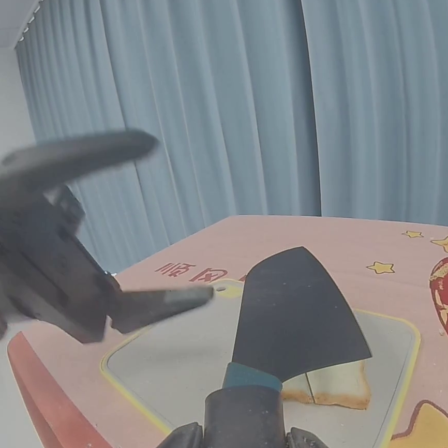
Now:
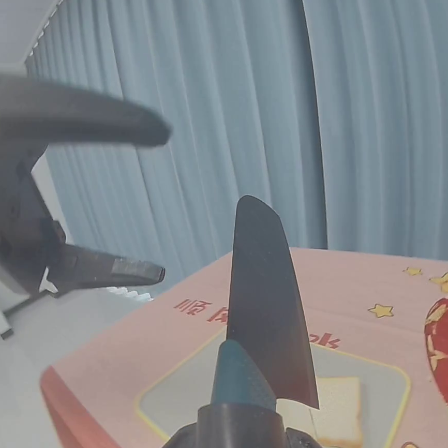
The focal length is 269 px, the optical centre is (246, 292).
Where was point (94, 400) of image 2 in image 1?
[60, 363]
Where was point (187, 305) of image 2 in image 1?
[169, 268]
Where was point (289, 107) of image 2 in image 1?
[282, 80]
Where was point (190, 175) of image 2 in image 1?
[181, 153]
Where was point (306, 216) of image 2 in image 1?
[299, 192]
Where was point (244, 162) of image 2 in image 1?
[236, 138]
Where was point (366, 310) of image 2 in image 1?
[364, 267]
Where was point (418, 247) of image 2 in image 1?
[415, 224]
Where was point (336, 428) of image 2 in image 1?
[336, 383]
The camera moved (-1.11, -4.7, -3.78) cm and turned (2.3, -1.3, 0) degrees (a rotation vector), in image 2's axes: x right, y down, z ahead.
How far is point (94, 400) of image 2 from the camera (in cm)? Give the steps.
Same point in image 1: (60, 363)
Lens distortion: too large to triangulate
Depth by eye ≈ 30.2 cm
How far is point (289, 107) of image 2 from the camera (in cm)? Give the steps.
Same point in image 1: (282, 80)
Lens distortion: too large to triangulate
Depth by eye ≈ 92.4 cm
